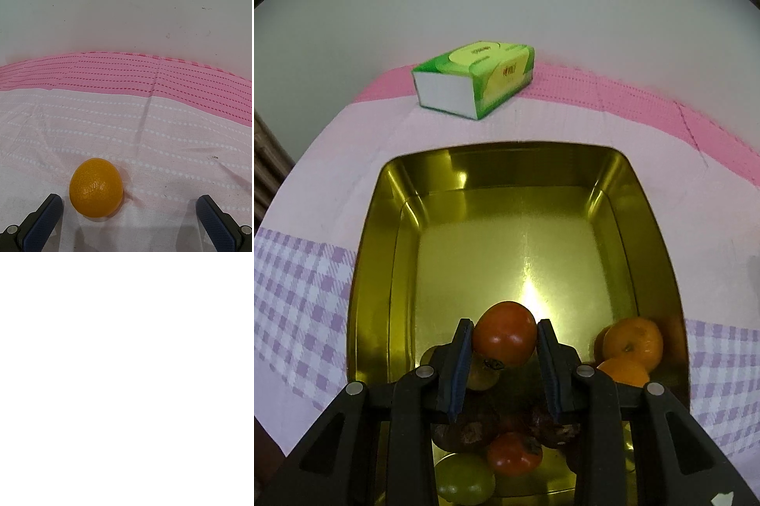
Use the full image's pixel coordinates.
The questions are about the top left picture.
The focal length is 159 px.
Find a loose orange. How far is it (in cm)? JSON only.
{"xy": [96, 187], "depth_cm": 8.8}
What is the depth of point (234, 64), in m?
0.23
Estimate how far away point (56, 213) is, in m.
0.09
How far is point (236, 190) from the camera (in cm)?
11.2
